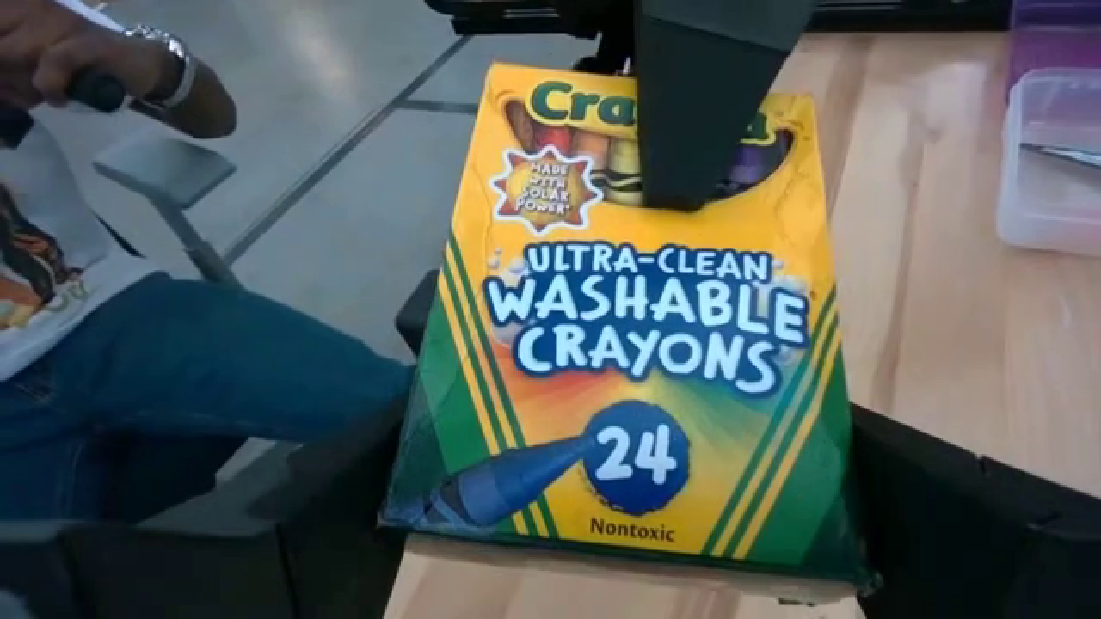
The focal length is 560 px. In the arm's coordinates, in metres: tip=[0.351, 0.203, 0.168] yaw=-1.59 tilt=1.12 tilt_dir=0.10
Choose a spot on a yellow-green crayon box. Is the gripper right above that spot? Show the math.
Yellow-green crayon box: pixel (628, 420)
Spot straight below the gripper: (607, 406)
Offset right in the image ≈ 0.005 m
Offset up in the image ≈ -0.015 m
Image right, in the arm's axes = (cos(yaw), sin(yaw)) = (cos(-1.59), sin(-1.59)) = (-0.019, -1.000)
Image up, in the arm's axes = (-sin(yaw), cos(yaw)) = (1.000, -0.019)
Move = offset right · image right + offset up · image up = 0.005 · (-0.019, -1.000) + (-0.015) · (1.000, -0.019) = (-0.015, -0.005) m
Goal = tip + move = (0.351, 0.203) + (-0.015, -0.005) = (0.336, 0.198) m
Distance to move = √((-0.015)² + (-0.005)²) = 0.016 m
Lined up (within 0.02 m)? 0.016 < 0.02, so yes
